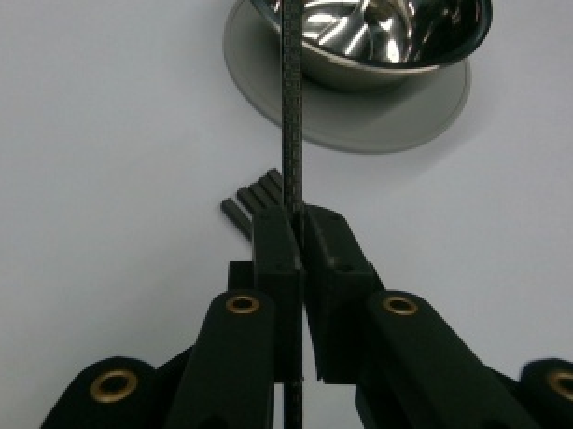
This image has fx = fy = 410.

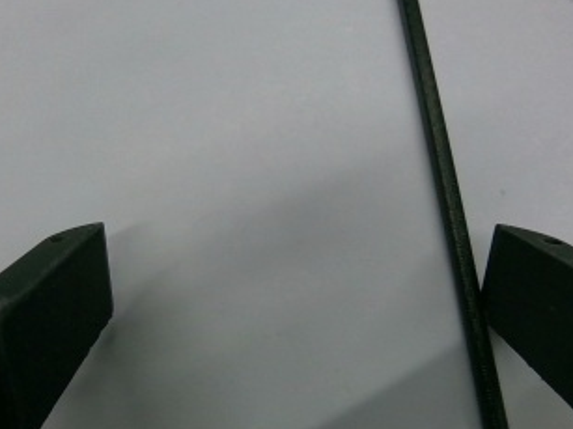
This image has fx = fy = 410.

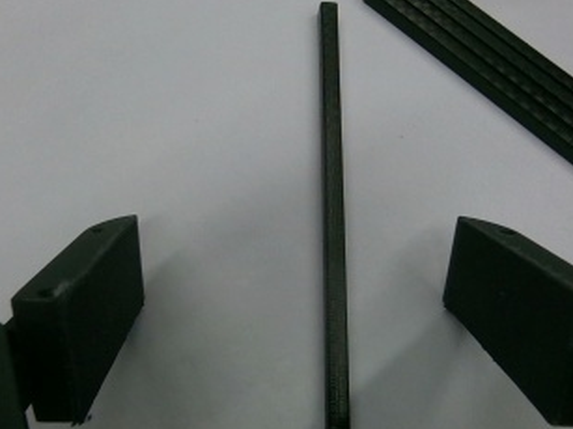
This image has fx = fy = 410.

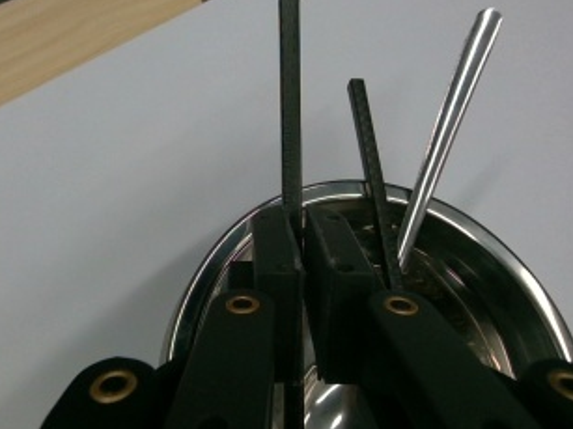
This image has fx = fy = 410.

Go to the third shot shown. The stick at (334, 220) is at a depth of 4.3 in.
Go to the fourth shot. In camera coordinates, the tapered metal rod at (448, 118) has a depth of 6.0 in.
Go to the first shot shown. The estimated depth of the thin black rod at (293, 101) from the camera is 4.4 in.
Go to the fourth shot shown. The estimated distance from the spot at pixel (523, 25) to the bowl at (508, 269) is 9.0 in.
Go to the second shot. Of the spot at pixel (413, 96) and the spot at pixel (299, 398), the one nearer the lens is the spot at pixel (299, 398).
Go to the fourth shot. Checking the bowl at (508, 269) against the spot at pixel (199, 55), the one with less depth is the bowl at (508, 269).
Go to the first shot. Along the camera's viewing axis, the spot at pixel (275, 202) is 8.1 in out.
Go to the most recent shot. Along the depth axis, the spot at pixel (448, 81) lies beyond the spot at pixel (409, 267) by 3.7 in.
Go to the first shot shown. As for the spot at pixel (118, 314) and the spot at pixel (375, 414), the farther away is the spot at pixel (118, 314).
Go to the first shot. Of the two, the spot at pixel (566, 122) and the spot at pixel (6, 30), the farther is the spot at pixel (566, 122).
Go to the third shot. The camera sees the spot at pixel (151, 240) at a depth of 4.3 in.
